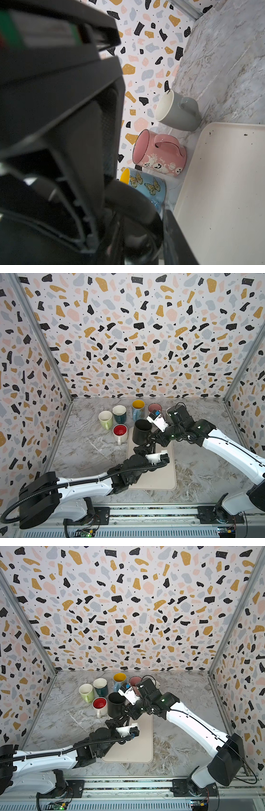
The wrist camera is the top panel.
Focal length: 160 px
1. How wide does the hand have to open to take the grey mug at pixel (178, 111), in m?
0.115m
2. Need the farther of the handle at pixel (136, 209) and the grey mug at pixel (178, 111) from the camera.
the grey mug
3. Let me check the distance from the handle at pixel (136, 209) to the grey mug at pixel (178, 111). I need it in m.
0.309m
